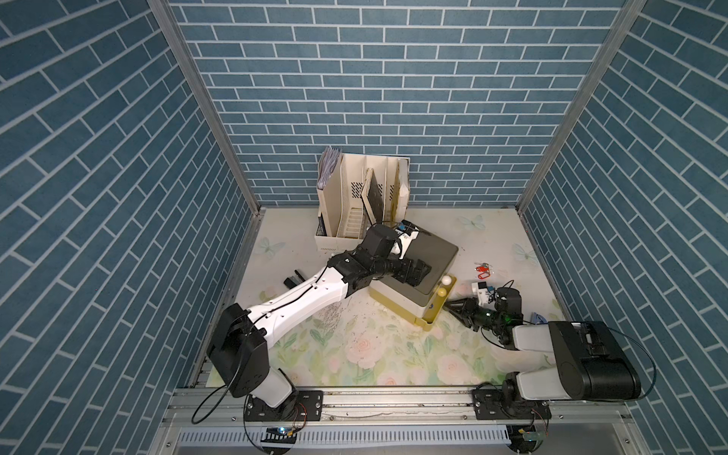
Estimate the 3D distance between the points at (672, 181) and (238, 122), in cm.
122.2
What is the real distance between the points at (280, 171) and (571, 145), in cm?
107.3
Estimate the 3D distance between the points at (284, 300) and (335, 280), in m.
0.101
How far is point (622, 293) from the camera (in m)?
0.756
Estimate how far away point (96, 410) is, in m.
0.556
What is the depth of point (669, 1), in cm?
64.9
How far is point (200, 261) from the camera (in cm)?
89.0
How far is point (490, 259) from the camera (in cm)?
106.8
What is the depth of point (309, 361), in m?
0.833
